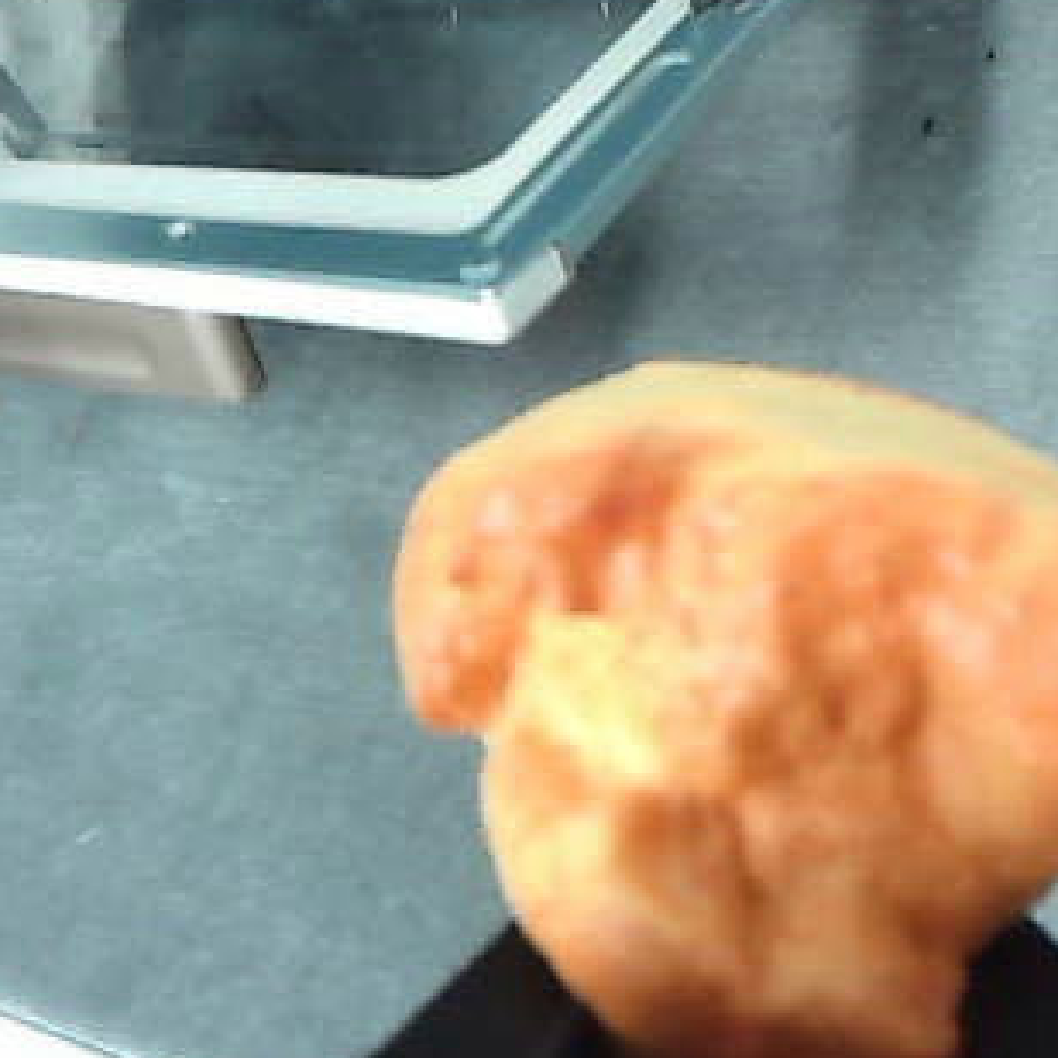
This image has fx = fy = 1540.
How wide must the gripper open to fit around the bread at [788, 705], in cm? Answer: 4.3 cm
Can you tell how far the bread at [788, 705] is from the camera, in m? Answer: 0.084 m
